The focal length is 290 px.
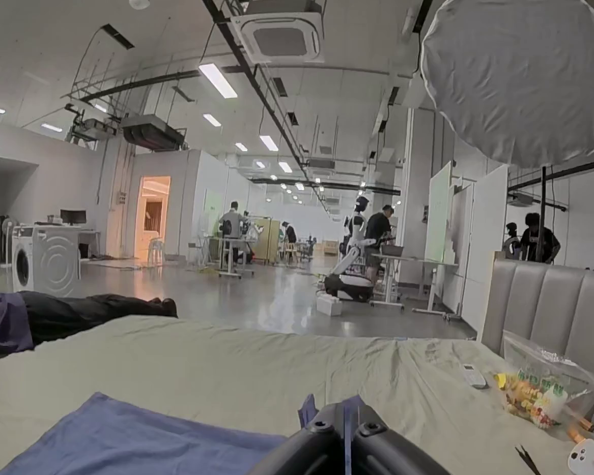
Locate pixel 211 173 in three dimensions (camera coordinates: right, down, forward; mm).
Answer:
(-2343, -1761, 7673)

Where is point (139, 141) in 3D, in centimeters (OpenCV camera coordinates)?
(-403.7, -251.1, 656.0)

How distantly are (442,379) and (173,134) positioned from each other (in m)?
7.82

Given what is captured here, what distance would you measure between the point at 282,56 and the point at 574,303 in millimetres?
4085

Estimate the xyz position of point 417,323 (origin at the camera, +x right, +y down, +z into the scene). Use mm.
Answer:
(1384, 983, 3021)

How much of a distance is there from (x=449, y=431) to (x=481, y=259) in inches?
109.67

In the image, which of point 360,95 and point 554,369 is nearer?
point 554,369

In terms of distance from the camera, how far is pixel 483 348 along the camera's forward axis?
2.784 ft

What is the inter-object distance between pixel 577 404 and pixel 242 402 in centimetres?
68.9

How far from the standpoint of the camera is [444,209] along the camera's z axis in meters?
3.76

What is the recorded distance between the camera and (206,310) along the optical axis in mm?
3206

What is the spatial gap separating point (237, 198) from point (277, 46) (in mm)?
5080

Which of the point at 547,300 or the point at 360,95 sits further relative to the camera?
the point at 360,95

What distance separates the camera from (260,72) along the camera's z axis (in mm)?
5380

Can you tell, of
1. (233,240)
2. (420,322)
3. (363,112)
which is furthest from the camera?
(363,112)

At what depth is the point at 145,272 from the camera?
5.43 meters

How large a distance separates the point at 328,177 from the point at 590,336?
7.70 m

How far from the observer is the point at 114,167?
668.3 cm

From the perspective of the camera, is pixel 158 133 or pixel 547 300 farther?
pixel 158 133

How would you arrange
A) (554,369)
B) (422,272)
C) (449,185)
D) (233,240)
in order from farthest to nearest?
(233,240) > (422,272) > (449,185) > (554,369)

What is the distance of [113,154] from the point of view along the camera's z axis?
263.32 inches

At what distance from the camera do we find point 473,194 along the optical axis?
312.6 cm

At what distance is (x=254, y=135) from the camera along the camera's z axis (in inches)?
308.24
